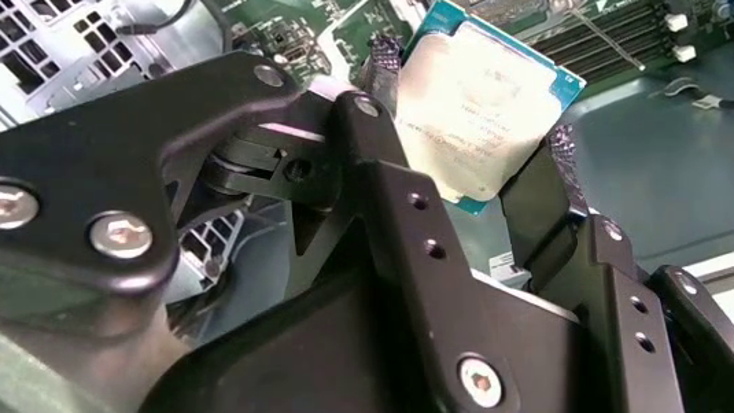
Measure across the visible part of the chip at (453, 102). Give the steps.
Real size ≈ 4.3 cm
Edge pixels: (399, 70), (533, 150)
Size in the image = √((533 − 399)² + (150 − 70)²) = 156 px
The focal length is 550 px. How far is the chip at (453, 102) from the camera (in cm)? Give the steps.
Depth = focal length × real size ÷ size in the image = 550 × 4.3 ÷ 156 = 15.2 cm
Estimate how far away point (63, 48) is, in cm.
28.2
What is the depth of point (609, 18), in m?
0.30
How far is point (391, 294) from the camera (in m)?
0.07
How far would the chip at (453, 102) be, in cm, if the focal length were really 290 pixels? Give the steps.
Depth = focal length × real size ÷ size in the image = 290 × 4.3 ÷ 156 = 8.0 cm
